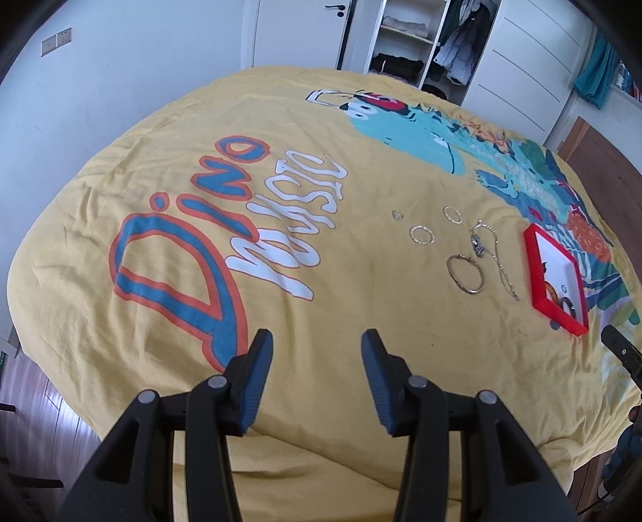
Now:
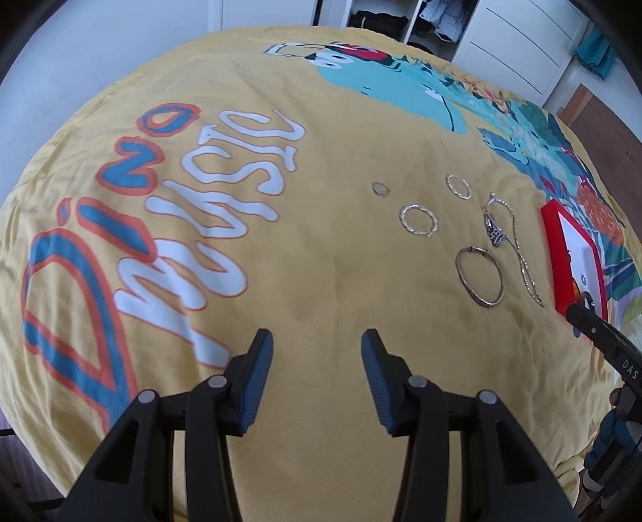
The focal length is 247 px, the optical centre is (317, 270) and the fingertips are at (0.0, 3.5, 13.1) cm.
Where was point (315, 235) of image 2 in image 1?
[357, 239]
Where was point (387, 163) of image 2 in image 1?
[402, 197]
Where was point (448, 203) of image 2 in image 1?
[443, 226]
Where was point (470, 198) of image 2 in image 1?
[461, 223]
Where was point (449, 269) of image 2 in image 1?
[442, 267]
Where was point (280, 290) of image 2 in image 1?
[339, 266]
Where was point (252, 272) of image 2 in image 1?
[322, 254]
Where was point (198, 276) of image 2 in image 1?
[292, 251]
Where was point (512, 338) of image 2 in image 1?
[491, 317]
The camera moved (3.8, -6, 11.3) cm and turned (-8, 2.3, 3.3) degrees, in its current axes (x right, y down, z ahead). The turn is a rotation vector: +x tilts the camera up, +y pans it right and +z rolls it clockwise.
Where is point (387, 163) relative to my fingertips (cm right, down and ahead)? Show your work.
In image 1: (402, 197)
Lens distortion: small
Corrected for the turn = (402, 197) rotated by (8, -2.3, -3.3) degrees = (390, 154)
Parallax in y = 154 - 163 = -9 px, too small to triangulate
Depth by eye: about 25.7 cm
Right of the camera: about 8.0 cm
Down from the camera: about -12.4 cm
Offset = (right, down, depth) - fingertips = (8.0, -12.4, 25.7) - (0.0, 3.5, 13.1) = (8.0, -15.9, 12.6) cm
Would closing now pinch that exact spot? no
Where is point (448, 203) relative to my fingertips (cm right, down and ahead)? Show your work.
In image 1: (443, 226)
Lens distortion: noticeable, but triangulation still works here
Corrected for the turn = (443, 226) rotated by (8, -2.3, -3.3) degrees = (431, 183)
Parallax in y = 183 - 203 = -20 px
Pixels from centre = 183 - 270 = -87 px
Depth = (focal length * move down - pixels from centre * move ahead) / parallax = (247 * (-6) - (-87) * 11.3) / (-20) = (-1482 - (-983.1)) / (-20) = -498.9 / (-20) = 24.9 cm
Right of the camera: about 15.1 cm
Down from the camera: about -7.7 cm
Offset = (right, down, depth) - fingertips = (15.1, -7.7, 24.9) - (0.0, 3.5, 13.1) = (15.1, -11.2, 11.8) cm
Would closing now pinch that exact spot? no
